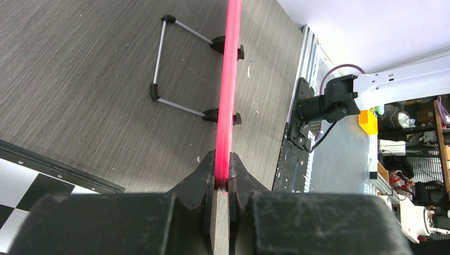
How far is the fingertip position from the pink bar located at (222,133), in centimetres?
5.1 cm
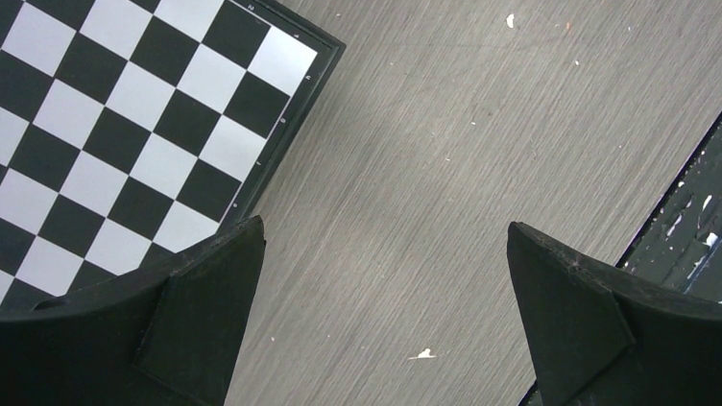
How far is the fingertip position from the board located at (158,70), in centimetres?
22.7 cm
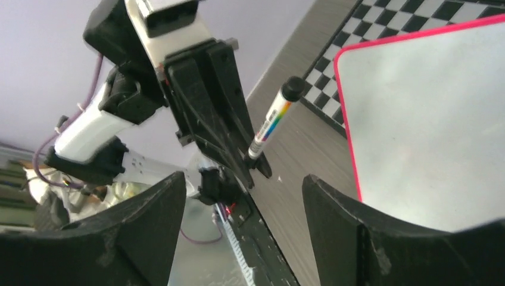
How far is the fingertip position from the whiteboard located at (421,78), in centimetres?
24.1 cm
